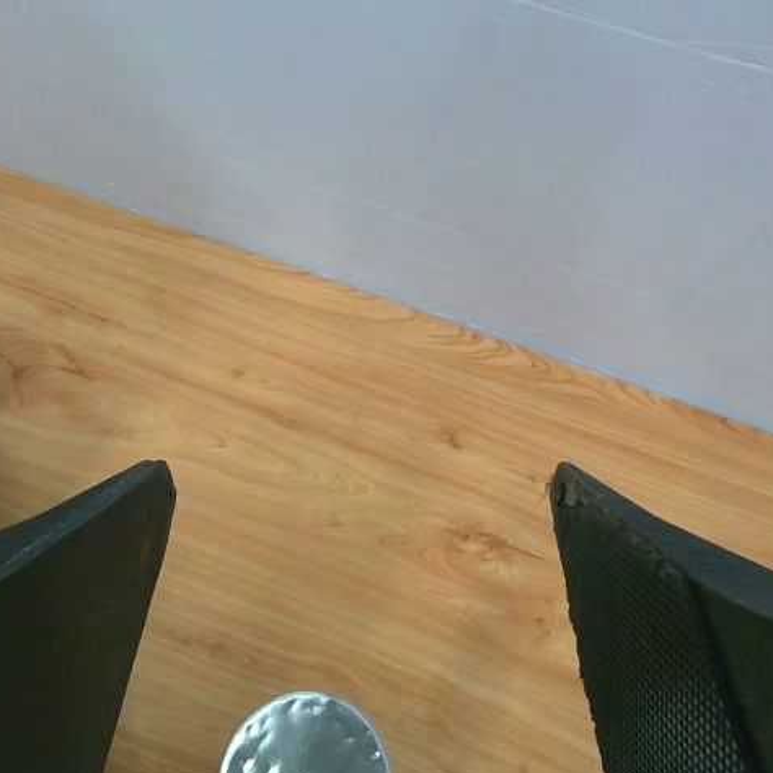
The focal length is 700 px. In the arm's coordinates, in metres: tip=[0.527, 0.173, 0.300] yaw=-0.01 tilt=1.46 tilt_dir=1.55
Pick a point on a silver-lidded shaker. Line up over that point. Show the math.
Silver-lidded shaker: at (305, 747)
Spot straight below the gripper: (329, 706)
Gap right in the image: about -0.010 m
Gap up in the image: about -0.038 m
Image right, in the arm's axes = (cos(yaw), sin(yaw)) = (cos(-0.01), sin(-0.01)) = (1.000, -0.010)
Image up, in the arm's axes = (-sin(yaw), cos(yaw)) = (0.010, 1.000)
Move = gap right * image right + gap up * image up = -0.010 * (1.000, -0.010) + (-0.038) * (0.010, 1.000) = (-0.010, -0.038) m
Target = tip + move = (0.527, 0.173) + (-0.010, -0.038) = (0.517, 0.135) m
Distance to move = sqrt((-0.010)^2 + (-0.038)^2) = 0.039 m
Lined up already (within 0.02 m)? 0.039 >= 0.02, so no
